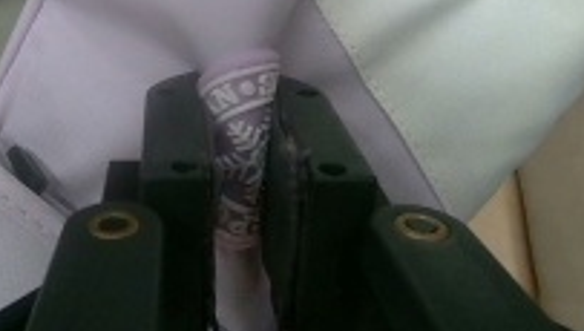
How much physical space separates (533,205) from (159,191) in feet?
0.672

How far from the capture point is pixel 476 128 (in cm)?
12.7

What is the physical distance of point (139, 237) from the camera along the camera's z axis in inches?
2.72

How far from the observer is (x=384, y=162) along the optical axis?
0.402 feet

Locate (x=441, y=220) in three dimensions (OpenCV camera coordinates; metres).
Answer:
(0.017, 0.006, 0.080)

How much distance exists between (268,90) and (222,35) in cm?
1.1

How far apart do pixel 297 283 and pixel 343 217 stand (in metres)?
0.011

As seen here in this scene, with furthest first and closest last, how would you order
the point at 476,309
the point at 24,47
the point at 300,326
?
the point at 24,47 → the point at 300,326 → the point at 476,309

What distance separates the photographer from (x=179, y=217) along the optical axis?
78 millimetres

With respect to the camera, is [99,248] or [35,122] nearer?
[99,248]

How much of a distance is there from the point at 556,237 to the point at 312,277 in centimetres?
18.6

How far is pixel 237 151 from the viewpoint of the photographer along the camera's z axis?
0.318ft

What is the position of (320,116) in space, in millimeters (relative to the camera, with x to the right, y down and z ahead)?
(4, -7, 94)

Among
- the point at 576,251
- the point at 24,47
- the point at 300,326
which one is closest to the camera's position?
the point at 300,326

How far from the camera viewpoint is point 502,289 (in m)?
0.068

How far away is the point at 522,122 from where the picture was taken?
12.9 centimetres

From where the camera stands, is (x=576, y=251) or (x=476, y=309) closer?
(x=476, y=309)

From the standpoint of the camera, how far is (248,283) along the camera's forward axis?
10.3 centimetres

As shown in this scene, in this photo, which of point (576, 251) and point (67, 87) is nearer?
point (67, 87)

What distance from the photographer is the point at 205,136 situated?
86mm

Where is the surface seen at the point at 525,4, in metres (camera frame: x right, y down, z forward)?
(0.044, -0.031, 0.127)

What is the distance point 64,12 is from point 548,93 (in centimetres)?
9.3
